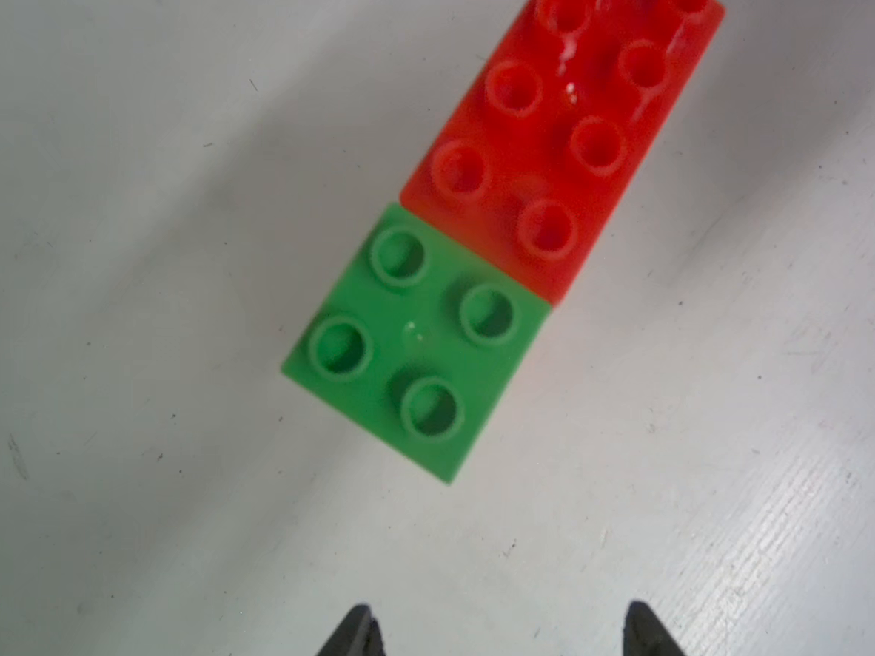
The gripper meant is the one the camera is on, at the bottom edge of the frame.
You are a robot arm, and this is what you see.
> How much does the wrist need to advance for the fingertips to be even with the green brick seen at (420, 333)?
0.8 cm
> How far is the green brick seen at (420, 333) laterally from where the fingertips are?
left by 1.3 cm
